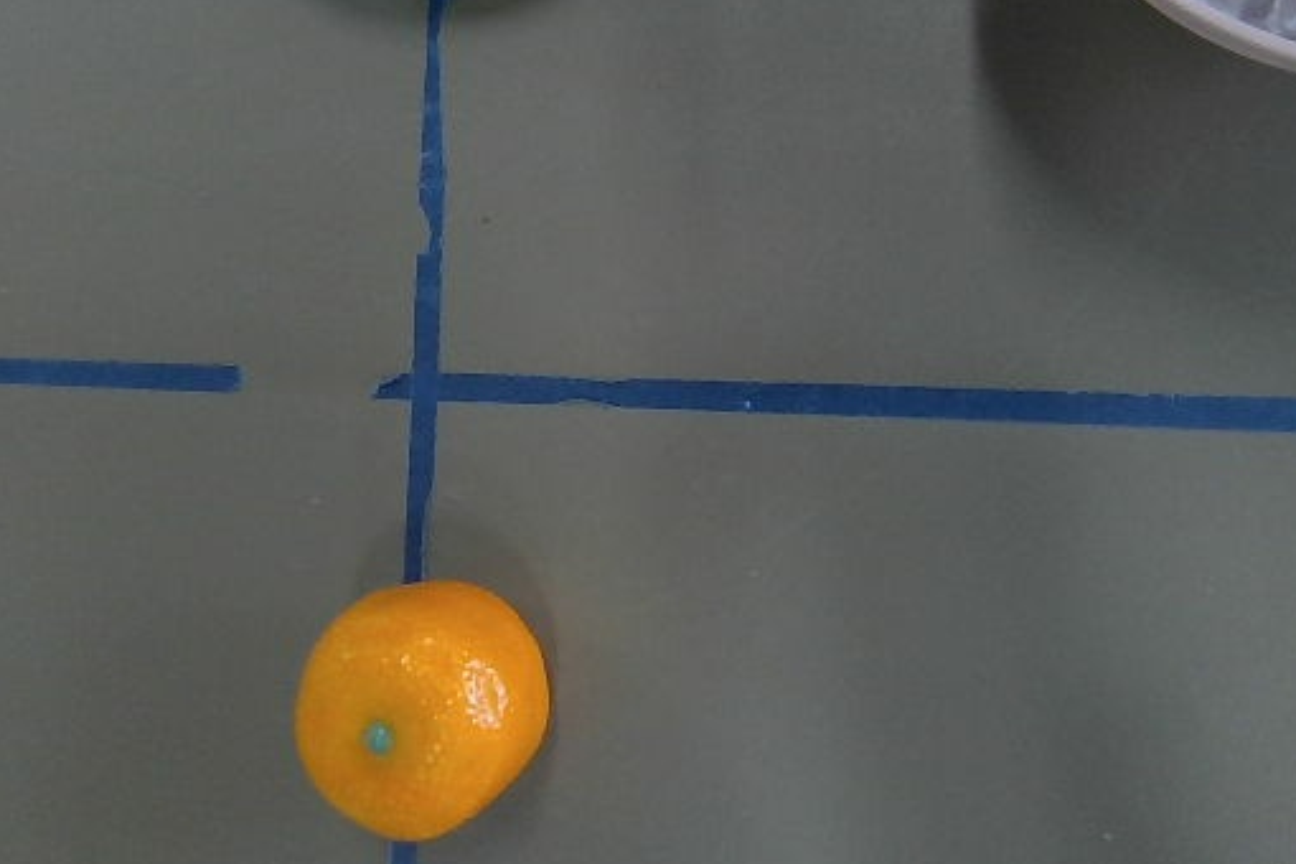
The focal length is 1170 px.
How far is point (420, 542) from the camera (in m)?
0.40
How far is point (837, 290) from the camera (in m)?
0.37
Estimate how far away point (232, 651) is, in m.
0.42
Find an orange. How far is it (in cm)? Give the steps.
Location: (420, 717)
Opposite edges: (336, 619), (504, 788)
Span in the image = √((504 - 336)² + (788 - 619)²) = 238 px
Physical span ≈ 7.2 cm
Depth = focal length · physical span / span in the image = 1170 · 7.2 / 238 = 35.4 cm
